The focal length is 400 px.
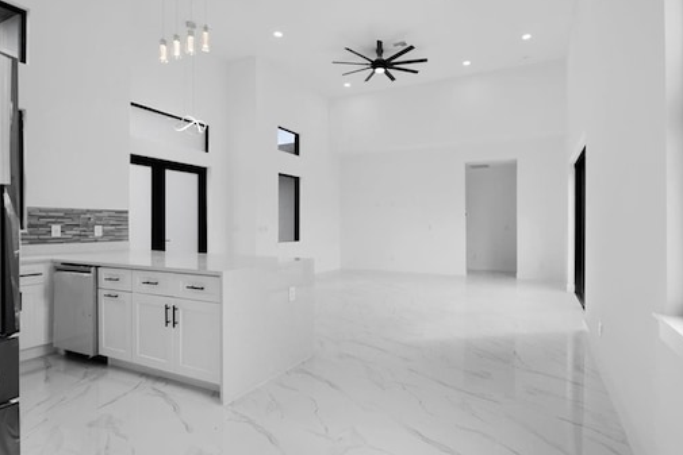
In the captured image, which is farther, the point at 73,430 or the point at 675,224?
the point at 73,430

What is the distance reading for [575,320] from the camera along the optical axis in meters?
4.37

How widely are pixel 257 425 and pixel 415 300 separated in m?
3.81

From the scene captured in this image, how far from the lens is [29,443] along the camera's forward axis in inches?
85.9

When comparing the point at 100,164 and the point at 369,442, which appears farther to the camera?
the point at 100,164

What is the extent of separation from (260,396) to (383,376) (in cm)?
88

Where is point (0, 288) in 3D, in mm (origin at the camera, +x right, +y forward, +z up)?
(-1066, 1359, -191)

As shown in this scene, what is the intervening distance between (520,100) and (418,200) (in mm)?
2841

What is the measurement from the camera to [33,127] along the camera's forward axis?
385 cm

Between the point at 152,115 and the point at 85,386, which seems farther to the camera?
the point at 152,115

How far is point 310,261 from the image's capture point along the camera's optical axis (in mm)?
3247

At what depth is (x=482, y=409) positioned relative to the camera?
235 cm

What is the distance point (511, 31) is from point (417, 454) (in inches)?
238

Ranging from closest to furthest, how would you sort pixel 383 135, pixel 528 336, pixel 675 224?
pixel 675 224 < pixel 528 336 < pixel 383 135

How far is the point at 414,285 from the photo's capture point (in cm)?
707

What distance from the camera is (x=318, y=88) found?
8519 mm

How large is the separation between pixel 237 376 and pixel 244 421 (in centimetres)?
36

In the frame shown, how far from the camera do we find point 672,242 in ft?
4.55

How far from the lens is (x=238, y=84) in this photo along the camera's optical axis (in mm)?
7062

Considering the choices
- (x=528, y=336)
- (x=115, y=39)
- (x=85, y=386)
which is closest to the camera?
(x=85, y=386)

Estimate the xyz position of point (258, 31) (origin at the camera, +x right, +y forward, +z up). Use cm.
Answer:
(-120, 606, 292)

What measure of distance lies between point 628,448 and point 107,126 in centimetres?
513

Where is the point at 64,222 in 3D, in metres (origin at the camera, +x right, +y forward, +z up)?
(-2.64, 4.09, 0.05)
